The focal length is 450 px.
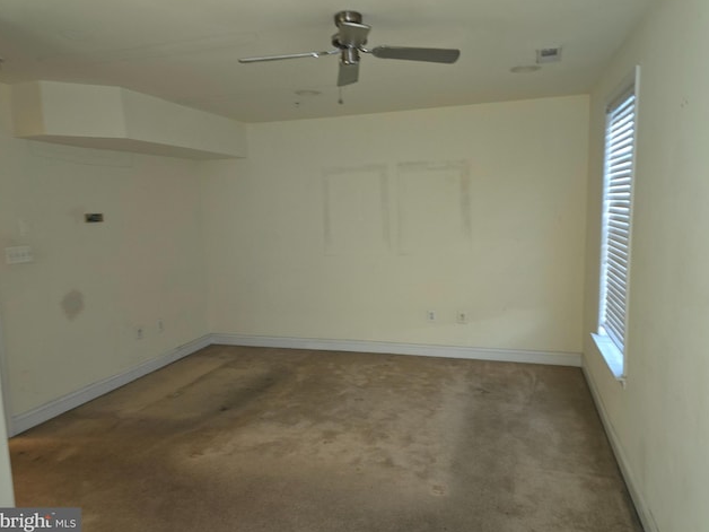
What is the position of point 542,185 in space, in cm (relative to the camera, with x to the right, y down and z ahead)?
(179, -76, 430)

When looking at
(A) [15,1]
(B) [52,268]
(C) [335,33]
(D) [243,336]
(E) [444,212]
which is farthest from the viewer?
(D) [243,336]

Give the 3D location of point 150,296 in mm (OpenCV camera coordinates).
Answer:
(-2083, 311, 4625)

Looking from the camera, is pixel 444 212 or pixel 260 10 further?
pixel 444 212

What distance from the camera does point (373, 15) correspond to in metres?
2.29

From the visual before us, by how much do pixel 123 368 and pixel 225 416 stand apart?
1405mm

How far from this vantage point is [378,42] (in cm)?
268

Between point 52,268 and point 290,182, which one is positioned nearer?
point 52,268

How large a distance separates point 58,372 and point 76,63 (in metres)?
2.37

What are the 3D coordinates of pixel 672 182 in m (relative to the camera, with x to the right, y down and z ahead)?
(1.35, -0.35, 1.92)

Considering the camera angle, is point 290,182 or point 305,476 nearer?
point 305,476

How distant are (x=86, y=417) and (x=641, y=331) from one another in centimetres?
392

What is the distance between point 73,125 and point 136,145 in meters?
0.60

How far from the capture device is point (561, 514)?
2.32 m

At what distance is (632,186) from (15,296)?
13.6 ft

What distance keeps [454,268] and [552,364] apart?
133cm

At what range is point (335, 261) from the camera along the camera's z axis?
16.5 feet

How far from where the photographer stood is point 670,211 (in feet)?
6.34

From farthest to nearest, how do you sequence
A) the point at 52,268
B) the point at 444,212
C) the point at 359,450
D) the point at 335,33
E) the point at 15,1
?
1. the point at 444,212
2. the point at 52,268
3. the point at 359,450
4. the point at 335,33
5. the point at 15,1

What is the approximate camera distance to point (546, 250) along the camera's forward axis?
436 centimetres

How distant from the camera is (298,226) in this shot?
5.11m

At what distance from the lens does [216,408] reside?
371cm

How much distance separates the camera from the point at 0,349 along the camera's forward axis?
3196 millimetres
